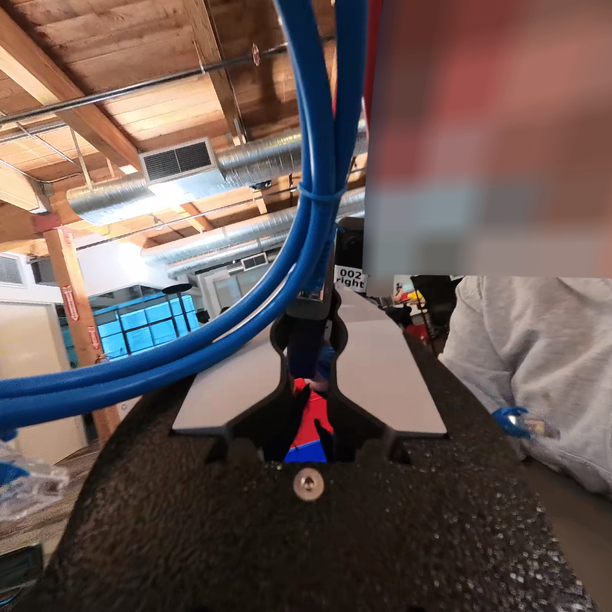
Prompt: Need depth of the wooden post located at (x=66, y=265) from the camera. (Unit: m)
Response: 3.10

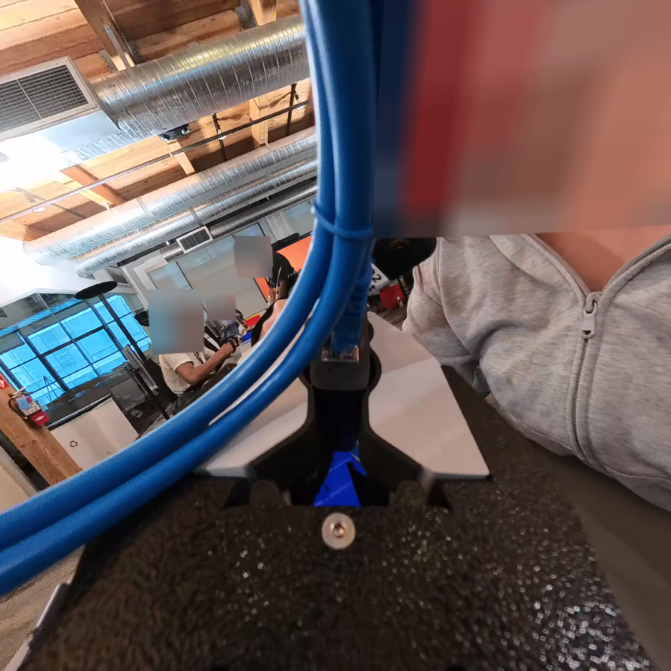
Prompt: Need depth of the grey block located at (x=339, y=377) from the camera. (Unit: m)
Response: 0.09

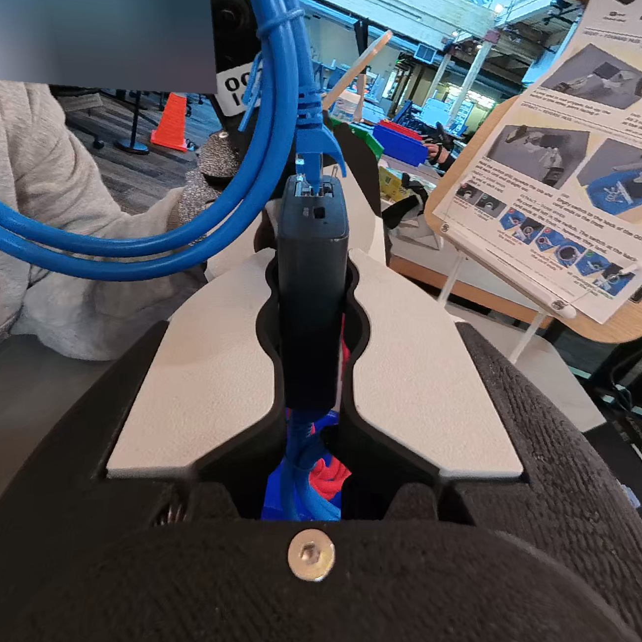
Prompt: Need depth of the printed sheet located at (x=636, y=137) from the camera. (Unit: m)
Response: 0.46

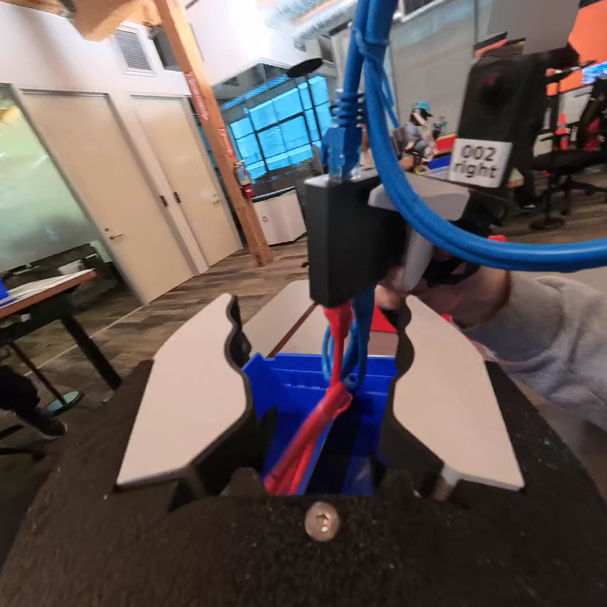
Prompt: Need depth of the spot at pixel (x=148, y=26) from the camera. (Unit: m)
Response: 4.26

